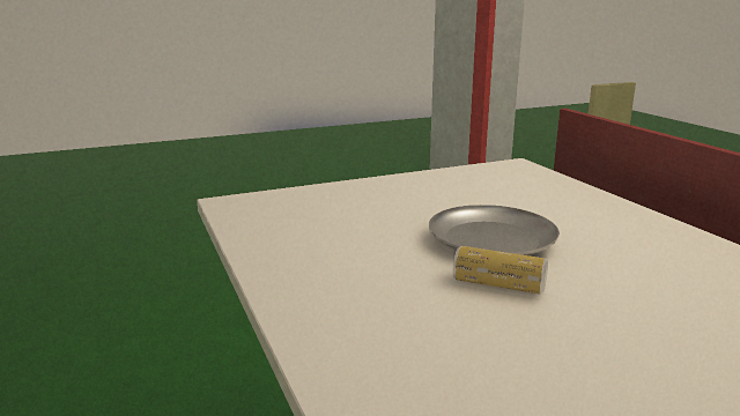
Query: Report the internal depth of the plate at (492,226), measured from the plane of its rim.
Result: About 2.2 cm.
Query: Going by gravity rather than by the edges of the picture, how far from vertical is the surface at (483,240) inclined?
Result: About 90 deg.
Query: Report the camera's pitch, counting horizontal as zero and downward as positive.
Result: About 20 deg.
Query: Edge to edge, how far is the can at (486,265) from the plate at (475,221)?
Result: About 2.5 cm.
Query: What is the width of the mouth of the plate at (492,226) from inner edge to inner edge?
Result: About 22.2 cm.
